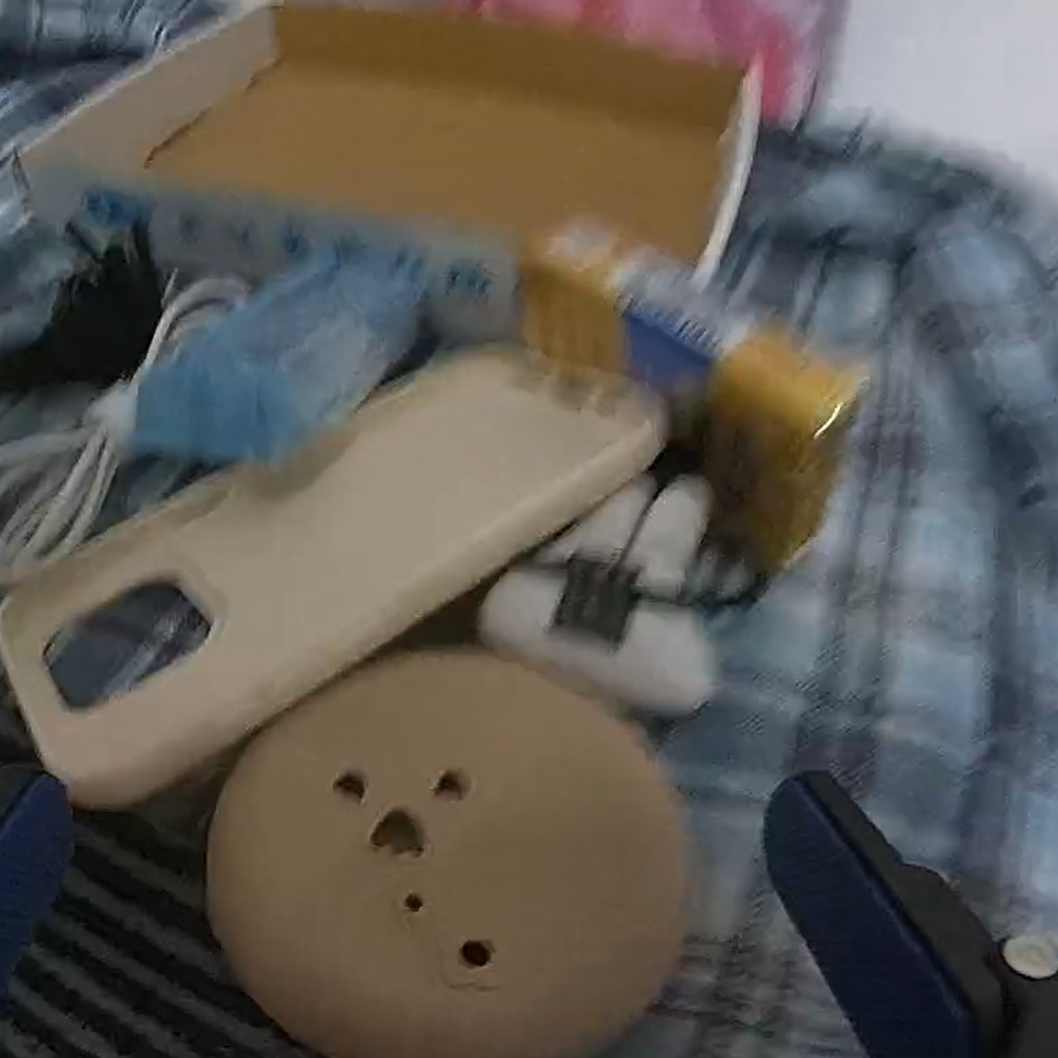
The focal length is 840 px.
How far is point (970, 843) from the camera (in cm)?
13.8
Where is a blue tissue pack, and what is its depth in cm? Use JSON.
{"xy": [259, 382], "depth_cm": 17.9}
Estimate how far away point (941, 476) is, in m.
0.205
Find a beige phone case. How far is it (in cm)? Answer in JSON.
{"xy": [312, 561], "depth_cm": 17.4}
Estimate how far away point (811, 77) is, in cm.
30.7
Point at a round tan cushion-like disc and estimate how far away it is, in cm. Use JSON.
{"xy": [449, 856], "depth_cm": 12.8}
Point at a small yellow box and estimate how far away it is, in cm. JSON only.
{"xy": [766, 413], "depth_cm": 15.4}
